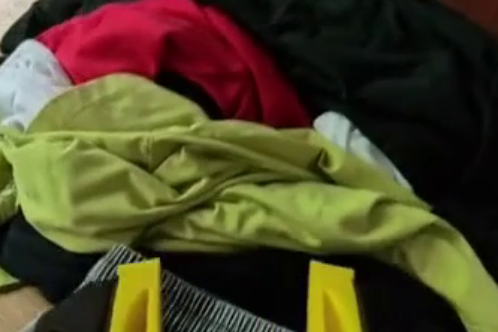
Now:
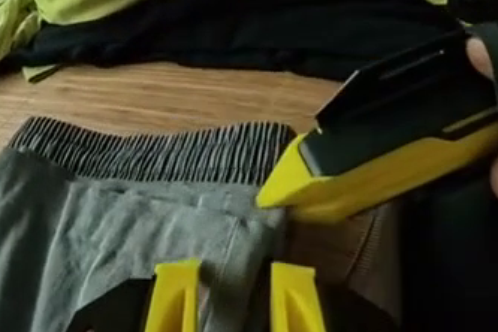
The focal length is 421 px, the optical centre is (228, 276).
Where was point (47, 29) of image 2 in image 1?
[20, 228]
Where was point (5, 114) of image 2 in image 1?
out of view
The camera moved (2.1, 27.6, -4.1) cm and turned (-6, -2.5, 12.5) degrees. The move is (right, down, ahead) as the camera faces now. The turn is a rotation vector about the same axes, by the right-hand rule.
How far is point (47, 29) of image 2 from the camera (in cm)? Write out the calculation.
Same point in image 1: (20, 228)
Lens distortion: too large to triangulate
Depth by eye: about 47.8 cm
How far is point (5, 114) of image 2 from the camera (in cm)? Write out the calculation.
Same point in image 1: out of view, so can't triangulate
Depth by eye: about 45.3 cm
